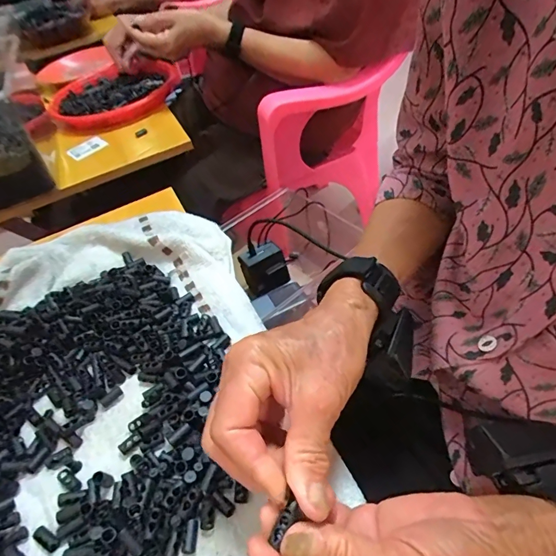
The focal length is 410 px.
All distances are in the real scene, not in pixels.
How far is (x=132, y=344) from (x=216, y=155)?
528mm

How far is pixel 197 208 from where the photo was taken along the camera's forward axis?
2.507ft

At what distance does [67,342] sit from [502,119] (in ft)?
1.27

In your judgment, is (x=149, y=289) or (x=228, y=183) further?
(x=228, y=183)

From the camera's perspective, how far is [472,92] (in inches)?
9.90

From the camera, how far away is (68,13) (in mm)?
1144

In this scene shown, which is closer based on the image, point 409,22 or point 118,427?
point 118,427

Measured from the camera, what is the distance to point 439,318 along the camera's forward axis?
0.32m

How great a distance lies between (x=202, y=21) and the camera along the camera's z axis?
0.70 m

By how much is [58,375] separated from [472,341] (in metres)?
0.35

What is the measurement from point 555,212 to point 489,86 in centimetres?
8.8

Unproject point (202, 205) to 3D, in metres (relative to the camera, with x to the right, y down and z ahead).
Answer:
(-0.143, -0.137, 0.769)

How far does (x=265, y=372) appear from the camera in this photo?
0.727 feet

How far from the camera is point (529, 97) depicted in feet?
0.74

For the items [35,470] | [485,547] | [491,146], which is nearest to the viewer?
[485,547]

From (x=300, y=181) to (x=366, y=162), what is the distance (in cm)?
21.0

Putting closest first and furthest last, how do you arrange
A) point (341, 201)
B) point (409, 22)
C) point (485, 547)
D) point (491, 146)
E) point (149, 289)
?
point (485, 547) → point (491, 146) → point (149, 289) → point (409, 22) → point (341, 201)

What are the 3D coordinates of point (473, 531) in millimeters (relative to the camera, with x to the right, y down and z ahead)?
(96, 124, 198)

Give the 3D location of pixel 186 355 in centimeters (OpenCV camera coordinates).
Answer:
(-7.8, 6.7, 34.7)

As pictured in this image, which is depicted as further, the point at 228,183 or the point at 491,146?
the point at 228,183

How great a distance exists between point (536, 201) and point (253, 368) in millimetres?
210

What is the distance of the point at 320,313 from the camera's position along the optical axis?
256mm

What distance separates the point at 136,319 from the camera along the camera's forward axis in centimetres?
37.2
